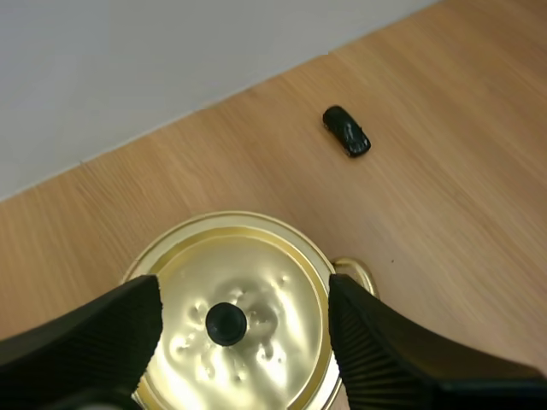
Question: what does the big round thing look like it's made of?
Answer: it looks like shiny gold-coloured metal.

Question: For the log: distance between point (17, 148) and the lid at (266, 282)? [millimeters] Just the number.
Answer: 260

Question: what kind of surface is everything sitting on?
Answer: it's all on a light brown wood-grain surface.

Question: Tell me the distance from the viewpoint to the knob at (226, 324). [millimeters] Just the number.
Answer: 206

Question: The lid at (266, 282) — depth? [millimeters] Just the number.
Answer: 243

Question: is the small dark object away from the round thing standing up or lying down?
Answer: it's lying down on its side.

